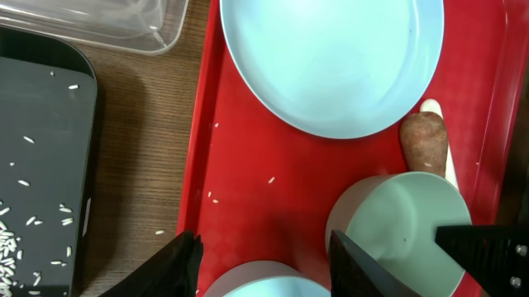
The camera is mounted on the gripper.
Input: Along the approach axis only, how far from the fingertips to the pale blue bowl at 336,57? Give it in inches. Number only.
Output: 6.2
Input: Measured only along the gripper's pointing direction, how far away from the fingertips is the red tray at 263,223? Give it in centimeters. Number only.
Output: 9.6
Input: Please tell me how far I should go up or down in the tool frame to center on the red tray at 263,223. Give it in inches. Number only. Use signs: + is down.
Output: 3.0
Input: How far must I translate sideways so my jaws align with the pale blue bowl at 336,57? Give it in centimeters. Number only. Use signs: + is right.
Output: 5.9
